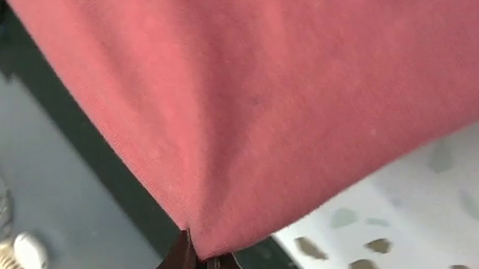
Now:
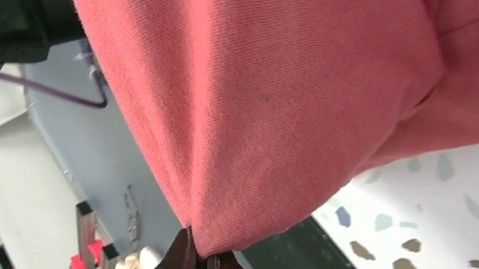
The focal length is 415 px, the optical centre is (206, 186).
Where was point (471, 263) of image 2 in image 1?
[452, 268]
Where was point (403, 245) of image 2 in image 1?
[367, 245]
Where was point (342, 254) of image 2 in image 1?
[285, 252]
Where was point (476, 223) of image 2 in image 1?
[469, 224]
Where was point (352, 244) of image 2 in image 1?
[298, 241]
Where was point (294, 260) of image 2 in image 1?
hidden
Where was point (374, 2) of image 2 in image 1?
out of view
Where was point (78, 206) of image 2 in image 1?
out of view
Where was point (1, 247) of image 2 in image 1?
out of view
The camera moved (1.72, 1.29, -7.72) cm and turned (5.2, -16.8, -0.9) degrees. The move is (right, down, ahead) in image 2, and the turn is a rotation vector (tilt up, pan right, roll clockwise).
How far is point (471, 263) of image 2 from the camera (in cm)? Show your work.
In image 1: (452, 268)
Lens distortion: small
Corrected for the turn = (452, 268) rotated by (-5.2, 16.8, 0.9) degrees = (667, 343)
Parallax in x = 667 − 471 = 196 px
Pixels from centre = 667 − 206 = 461 px
Depth = (focal length × move right − pixels from centre × move ahead) / parallax = (415 × 1.72 − 461 × (-7.72)) / 196 = (713.8 − (-3558.92)) / 196 = 4272.72 / 196 = 21.8 cm
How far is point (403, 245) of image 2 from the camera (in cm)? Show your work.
In image 1: (367, 245)
Lens distortion: small
Corrected for the turn = (367, 245) rotated by (-5.2, 16.8, 0.9) degrees = (534, 303)
Parallax in x = 534 − 403 = 131 px
Pixels from centre = 534 − 206 = 328 px
Depth = (focal length × move right − pixels from centre × move ahead) / parallax = (415 × 1.72 − 328 × (-7.72)) / 131 = (713.8 − (-2532.16)) / 131 = 3245.96 / 131 = 24.8 cm
